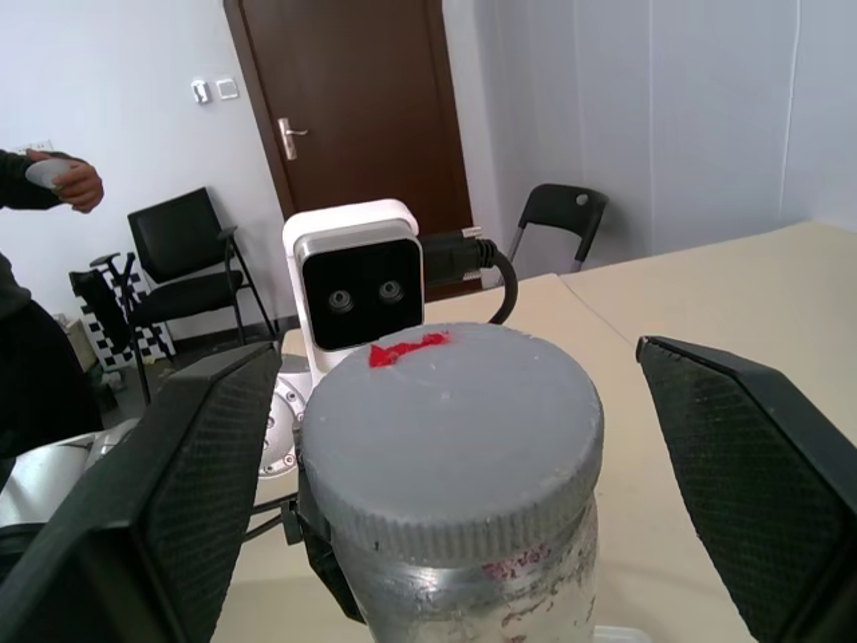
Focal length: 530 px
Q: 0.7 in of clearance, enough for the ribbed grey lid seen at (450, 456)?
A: no
